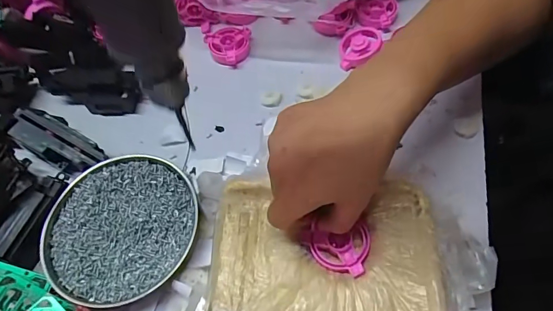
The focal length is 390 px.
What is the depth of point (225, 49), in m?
0.452
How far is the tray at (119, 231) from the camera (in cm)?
34.5
